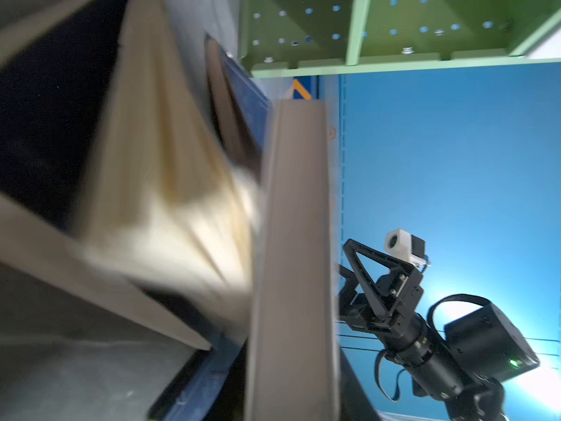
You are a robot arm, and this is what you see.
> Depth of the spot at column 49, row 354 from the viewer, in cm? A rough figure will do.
Estimated at 9 centimeters.
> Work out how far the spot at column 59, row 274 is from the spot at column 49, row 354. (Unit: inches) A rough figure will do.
It's about 1 inch.
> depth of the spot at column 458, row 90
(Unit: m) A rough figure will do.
Around 0.64 meters.
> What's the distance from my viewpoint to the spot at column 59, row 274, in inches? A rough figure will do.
It's about 4 inches away.
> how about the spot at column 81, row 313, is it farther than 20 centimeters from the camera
no
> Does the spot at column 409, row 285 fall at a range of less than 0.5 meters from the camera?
yes
